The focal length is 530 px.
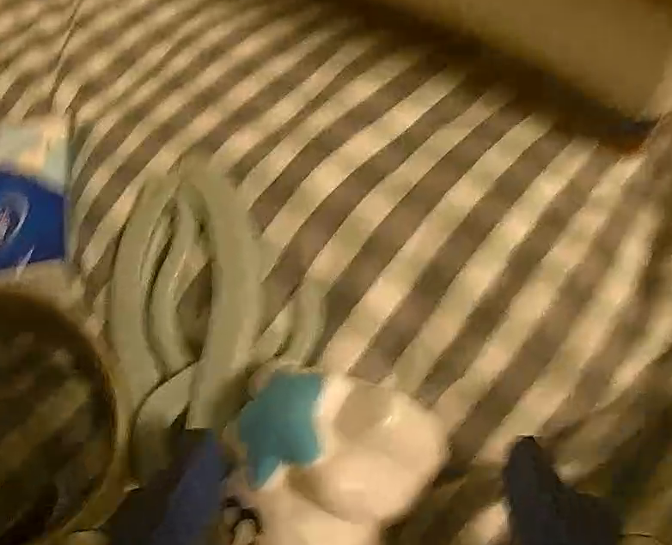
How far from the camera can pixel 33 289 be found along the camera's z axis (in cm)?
13.5

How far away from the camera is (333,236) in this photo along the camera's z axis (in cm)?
15.5

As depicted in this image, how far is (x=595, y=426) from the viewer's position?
125 millimetres

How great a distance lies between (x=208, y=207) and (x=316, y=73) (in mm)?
68

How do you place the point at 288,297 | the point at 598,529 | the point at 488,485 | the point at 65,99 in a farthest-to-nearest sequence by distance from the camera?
the point at 65,99, the point at 288,297, the point at 488,485, the point at 598,529

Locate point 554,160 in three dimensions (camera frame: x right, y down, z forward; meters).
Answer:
(0.073, -0.039, 0.166)

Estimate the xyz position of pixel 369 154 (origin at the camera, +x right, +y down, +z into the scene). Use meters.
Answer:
(0.011, -0.038, 0.167)

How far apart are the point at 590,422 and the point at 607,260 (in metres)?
0.052

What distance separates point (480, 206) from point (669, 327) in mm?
68

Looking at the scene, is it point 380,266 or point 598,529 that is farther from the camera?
point 380,266

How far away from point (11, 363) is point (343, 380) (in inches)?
4.18

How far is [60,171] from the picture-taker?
0.564 feet

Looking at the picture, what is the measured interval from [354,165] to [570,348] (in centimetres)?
8.6

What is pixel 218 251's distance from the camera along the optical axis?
152 mm

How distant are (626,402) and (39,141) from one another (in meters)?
0.219

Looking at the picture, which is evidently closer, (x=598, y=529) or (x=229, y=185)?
(x=598, y=529)

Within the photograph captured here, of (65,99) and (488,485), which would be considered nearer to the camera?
(488,485)

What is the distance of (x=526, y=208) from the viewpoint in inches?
6.17

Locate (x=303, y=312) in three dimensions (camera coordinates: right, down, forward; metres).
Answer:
(-0.009, 0.011, 0.146)

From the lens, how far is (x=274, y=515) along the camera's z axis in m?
0.094

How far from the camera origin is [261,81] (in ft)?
0.609

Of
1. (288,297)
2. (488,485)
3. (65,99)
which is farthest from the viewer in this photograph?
(65,99)

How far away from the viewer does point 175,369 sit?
14.1 centimetres
